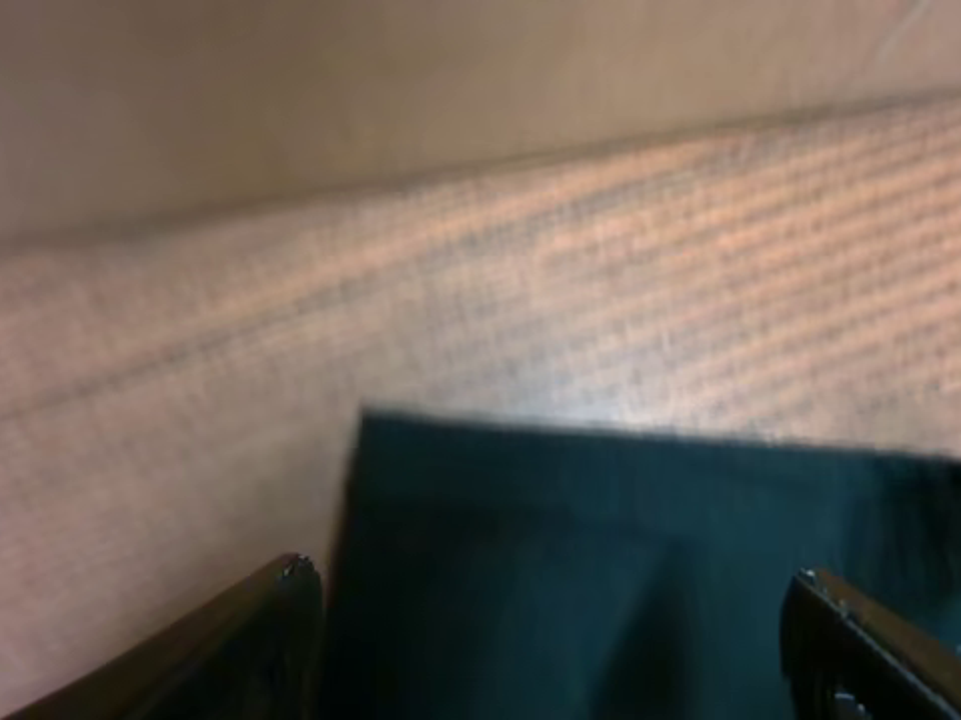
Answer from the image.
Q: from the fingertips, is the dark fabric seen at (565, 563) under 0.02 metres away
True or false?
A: False
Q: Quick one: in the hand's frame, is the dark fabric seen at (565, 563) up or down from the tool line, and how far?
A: 0.026 metres down
